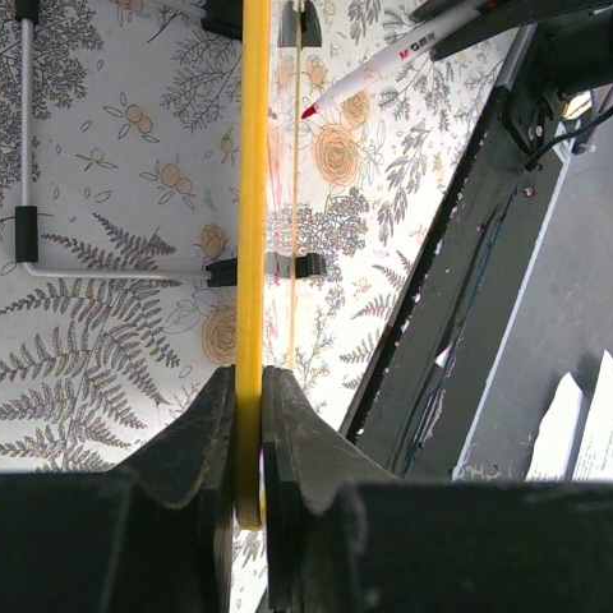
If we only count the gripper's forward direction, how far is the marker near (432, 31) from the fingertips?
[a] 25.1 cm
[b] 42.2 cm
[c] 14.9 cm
c

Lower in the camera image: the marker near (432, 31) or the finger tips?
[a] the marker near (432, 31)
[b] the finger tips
b

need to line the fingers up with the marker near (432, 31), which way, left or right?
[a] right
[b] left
a

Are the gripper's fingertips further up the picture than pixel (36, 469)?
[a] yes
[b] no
a

